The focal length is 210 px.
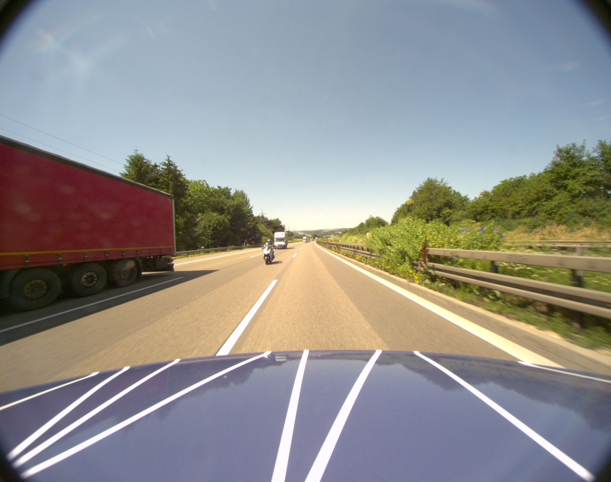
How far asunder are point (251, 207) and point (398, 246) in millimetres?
70622

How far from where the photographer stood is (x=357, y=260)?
13.5 metres

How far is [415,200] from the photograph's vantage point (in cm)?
5964

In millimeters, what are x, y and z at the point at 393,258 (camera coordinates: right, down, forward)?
(3213, 555, 7907)

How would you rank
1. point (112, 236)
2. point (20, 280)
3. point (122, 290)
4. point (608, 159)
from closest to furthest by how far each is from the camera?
point (20, 280), point (112, 236), point (122, 290), point (608, 159)

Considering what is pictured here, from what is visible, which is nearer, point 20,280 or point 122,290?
point 20,280

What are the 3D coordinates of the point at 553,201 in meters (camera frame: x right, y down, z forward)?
(30.46, -5.20, 26.53)

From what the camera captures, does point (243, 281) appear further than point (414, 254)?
Yes

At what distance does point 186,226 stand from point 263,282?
29.1 metres

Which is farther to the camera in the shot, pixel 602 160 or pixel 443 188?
pixel 443 188

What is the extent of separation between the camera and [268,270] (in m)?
12.3

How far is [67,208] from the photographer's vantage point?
5.96 meters

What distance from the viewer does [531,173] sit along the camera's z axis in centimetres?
4788

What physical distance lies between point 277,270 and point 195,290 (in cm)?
519

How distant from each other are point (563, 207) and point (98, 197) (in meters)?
40.3

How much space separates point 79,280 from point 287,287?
6169 mm

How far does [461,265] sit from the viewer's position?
206 inches

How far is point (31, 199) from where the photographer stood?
518 centimetres

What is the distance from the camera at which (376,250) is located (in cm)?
1091

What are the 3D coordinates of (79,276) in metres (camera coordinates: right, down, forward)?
(-6.69, 0.99, 6.32)

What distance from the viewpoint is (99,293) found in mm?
6834

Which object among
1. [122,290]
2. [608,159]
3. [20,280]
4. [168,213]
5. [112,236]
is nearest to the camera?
[20,280]

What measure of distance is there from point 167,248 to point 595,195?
41.7 m
